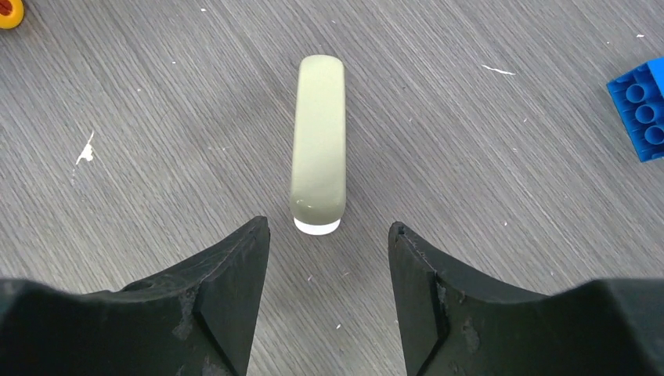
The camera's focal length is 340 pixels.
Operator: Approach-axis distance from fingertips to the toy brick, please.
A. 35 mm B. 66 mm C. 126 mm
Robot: C
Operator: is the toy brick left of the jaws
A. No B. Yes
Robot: A
